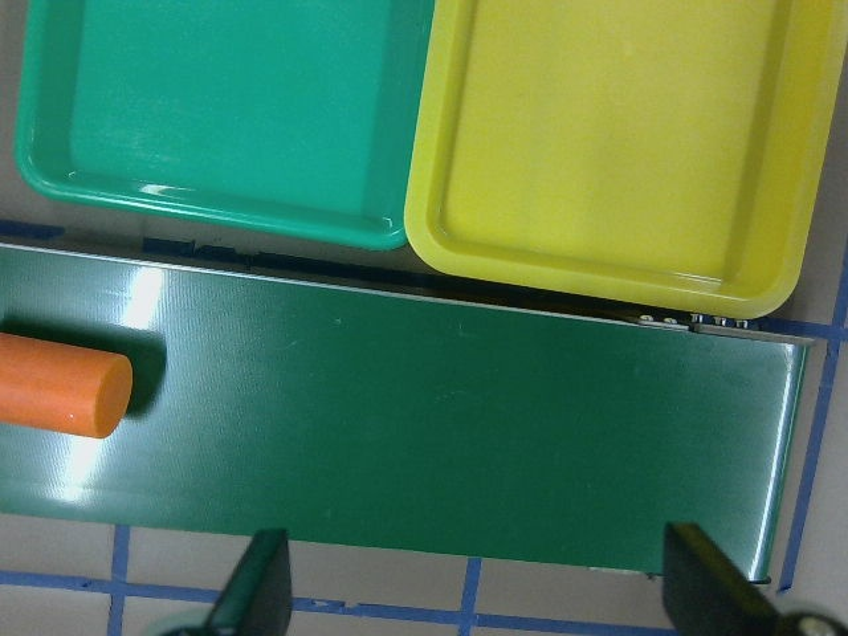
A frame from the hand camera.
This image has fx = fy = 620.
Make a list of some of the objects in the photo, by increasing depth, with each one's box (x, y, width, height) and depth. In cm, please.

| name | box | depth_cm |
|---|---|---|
| orange cylinder | [0, 334, 132, 105] | 31.7 |
| green tray | [0, 248, 806, 331] | 35.4 |
| green tray | [17, 0, 416, 249] | 39.7 |
| yellow tray | [405, 0, 443, 318] | 41.3 |

